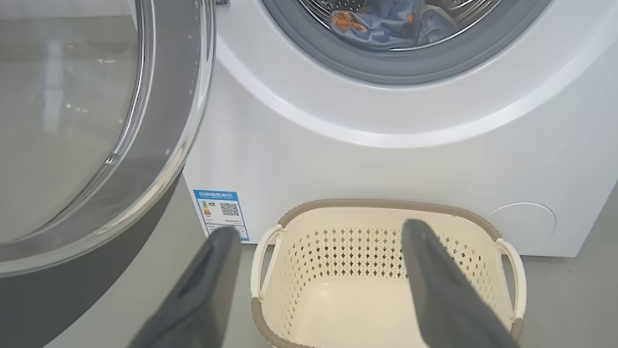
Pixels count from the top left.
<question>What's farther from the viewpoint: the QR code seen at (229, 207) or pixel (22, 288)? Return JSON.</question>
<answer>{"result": "QR code seen at (229, 207)"}</answer>
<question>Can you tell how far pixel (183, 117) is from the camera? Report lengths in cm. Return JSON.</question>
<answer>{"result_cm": 29.2}</answer>
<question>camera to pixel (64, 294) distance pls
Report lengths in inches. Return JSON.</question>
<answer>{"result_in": 12.0}</answer>
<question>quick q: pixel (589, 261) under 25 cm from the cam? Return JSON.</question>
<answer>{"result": false}</answer>
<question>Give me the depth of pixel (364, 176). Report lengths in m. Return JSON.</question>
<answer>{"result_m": 0.524}</answer>
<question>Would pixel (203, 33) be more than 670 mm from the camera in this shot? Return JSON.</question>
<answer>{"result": false}</answer>
